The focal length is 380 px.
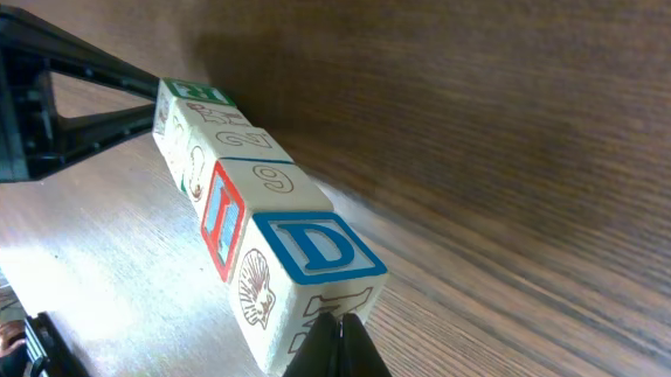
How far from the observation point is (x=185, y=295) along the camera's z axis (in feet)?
0.835

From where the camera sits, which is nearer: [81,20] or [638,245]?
[638,245]

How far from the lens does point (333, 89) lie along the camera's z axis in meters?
0.158

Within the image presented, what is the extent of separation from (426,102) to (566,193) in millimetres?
53

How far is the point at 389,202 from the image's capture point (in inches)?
5.75

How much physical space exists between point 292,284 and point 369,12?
0.108 meters

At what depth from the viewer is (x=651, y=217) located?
97 millimetres

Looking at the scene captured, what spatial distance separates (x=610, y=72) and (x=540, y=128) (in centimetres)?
2.1

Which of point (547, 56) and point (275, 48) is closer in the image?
point (547, 56)

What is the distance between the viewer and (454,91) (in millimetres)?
126

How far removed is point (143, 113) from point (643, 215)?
0.688ft

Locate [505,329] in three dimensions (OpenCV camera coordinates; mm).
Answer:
(56, 46, 123)

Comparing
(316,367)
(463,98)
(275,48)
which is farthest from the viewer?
(275,48)

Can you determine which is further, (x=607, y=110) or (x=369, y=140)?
(x=369, y=140)

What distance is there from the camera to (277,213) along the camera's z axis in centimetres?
11.0

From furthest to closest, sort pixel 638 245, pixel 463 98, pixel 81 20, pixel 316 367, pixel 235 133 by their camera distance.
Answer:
pixel 81 20
pixel 235 133
pixel 463 98
pixel 638 245
pixel 316 367

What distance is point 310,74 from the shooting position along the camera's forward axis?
0.542 ft

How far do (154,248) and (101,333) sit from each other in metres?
0.168

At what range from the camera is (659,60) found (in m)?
0.093

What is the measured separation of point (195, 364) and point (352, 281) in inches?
8.33

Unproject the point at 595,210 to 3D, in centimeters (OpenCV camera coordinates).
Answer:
(7.2, 0.6, 10.4)

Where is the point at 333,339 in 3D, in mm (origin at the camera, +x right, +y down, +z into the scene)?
(0, 31, 78)

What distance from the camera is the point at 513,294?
120mm
